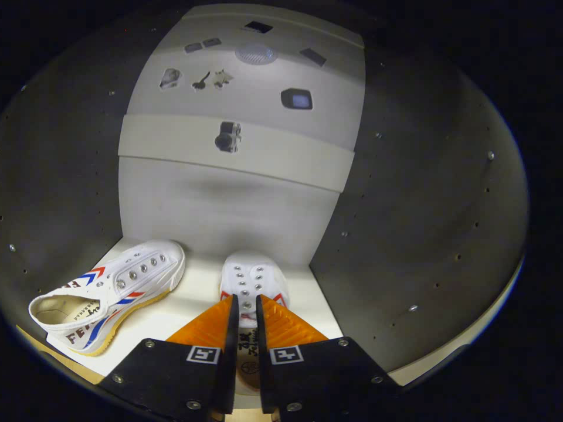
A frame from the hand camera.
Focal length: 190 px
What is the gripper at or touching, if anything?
It's over a white shoe; a firm grip isn't clear.
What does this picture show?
A wrist-camera view of a black and orange gripper reaching toward a pair of white sneakers on a white surface, with grey panels on either side and a pale back panel showing pictures of objects.
the depth at the pale shelf at 181,316? Roughly is fine.
Around 16 centimetres.
Give me the range from the camera to the back panel at 222,211. Roughly is fine.
Around 26 centimetres.
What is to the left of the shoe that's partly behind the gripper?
Another white shoe
